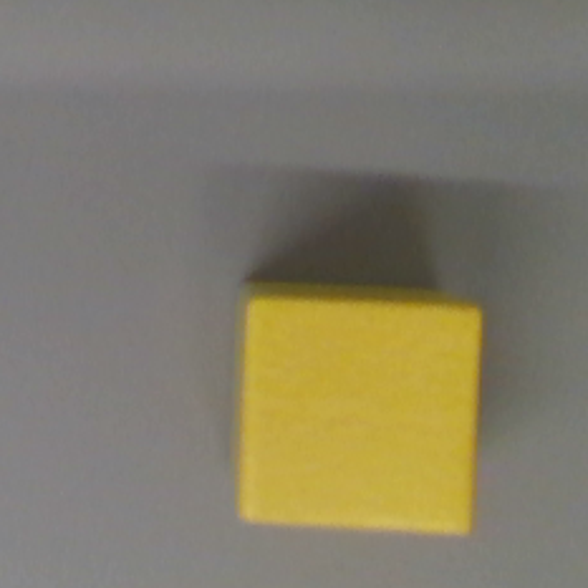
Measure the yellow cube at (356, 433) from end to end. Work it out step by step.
Physical size ≈ 4.5 cm
Opposite edges: (352, 526), (364, 291)
Size in the image = √((364 - 352)² + (526 - 291)²) = 235 px
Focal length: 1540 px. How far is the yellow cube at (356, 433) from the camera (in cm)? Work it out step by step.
Distance = focal length × physical size / size in the image = 1540 × 4.5 / 235 = 29.5 cm
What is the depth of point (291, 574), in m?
0.338
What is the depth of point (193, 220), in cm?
33.5
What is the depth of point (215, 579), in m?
0.339
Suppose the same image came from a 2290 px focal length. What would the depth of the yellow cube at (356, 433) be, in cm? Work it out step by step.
Distance = focal length × physical size / size in the image = 2290 × 4.5 / 235 = 43.9 cm
